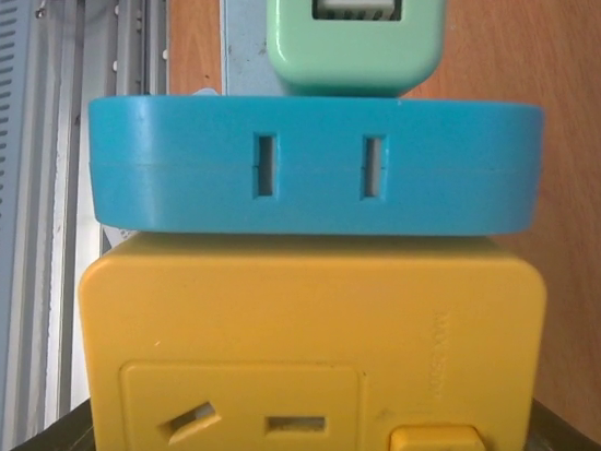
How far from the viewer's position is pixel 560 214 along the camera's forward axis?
0.785 feet

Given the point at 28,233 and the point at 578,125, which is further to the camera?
the point at 28,233

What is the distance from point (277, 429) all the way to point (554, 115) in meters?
0.264

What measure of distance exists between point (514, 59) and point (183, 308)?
0.280m

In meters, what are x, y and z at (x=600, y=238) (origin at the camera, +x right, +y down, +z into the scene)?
(0.166, 0.007, 0.232)

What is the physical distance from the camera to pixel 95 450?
0.061 meters

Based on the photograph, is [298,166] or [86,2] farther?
[86,2]

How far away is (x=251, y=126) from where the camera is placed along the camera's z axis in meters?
0.050

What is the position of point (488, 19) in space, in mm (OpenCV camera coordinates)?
(121, -132, 272)

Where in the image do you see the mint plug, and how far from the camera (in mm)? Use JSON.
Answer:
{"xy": [355, 30], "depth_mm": 60}

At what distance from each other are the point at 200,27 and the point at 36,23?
14.7 cm

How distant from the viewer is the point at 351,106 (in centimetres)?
5.0

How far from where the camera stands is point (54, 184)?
0.319 metres

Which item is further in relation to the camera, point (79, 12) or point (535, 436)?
point (79, 12)

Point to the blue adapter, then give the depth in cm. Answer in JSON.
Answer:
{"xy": [311, 182], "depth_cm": 5.1}

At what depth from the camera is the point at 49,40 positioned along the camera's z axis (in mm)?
348

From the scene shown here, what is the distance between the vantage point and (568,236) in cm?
23.6

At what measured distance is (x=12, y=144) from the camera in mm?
334

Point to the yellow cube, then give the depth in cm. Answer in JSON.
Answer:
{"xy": [311, 352], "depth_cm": 5.4}

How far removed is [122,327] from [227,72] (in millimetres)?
69
